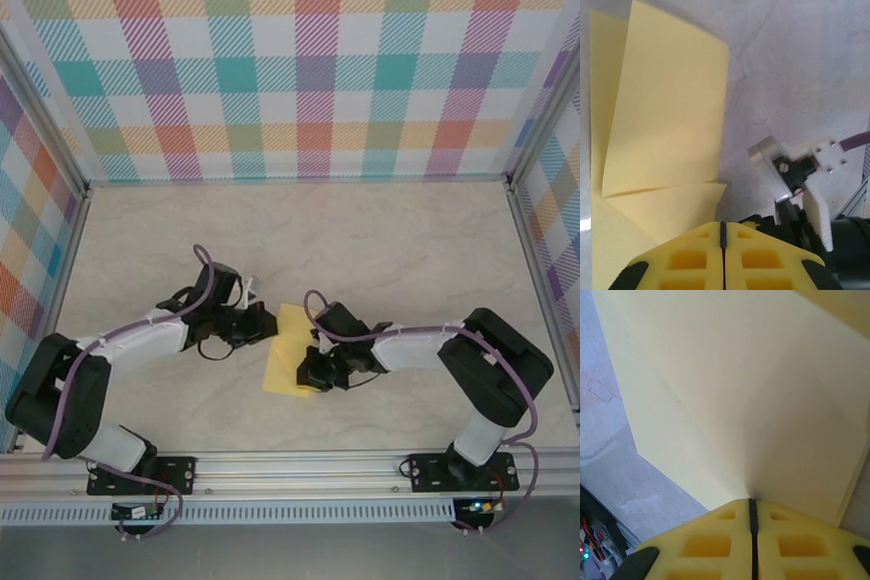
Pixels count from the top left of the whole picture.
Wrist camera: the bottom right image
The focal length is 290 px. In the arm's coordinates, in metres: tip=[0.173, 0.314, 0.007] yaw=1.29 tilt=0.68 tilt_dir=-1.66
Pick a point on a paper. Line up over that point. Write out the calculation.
Paper: at (754, 374)
Where the gripper would land: (759, 511)
Gap right in the image ≈ 0.000 m
Gap up in the image ≈ 0.050 m
Image right, in the arm's axes = (cos(yaw), sin(yaw)) = (cos(1.29), sin(1.29)) = (0.277, 0.961)
Image up, in the arm's axes = (-sin(yaw), cos(yaw)) = (-0.961, 0.277)
Move = gap right × image right + gap up × image up = 0.000 × (0.277, 0.961) + 0.050 × (-0.961, 0.277) = (-0.048, 0.014) m
Goal = tip + move = (0.173, 0.314) + (-0.048, 0.014) = (0.125, 0.328) m
Length of the move = √((-0.048)² + 0.014²) = 0.050 m
Lined up before moving (within 0.02 m)? 0.050 ≥ 0.02, so no
